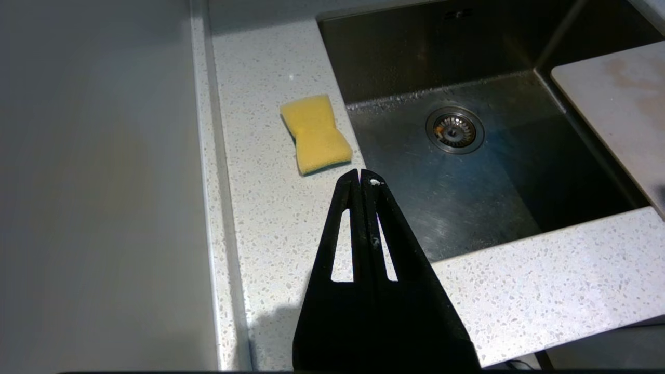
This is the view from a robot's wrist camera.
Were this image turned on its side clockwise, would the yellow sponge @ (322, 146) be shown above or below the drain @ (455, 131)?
Above

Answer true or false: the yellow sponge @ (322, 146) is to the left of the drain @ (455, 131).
True

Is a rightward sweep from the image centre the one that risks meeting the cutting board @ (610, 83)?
Yes

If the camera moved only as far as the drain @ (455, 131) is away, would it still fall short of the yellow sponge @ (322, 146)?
No

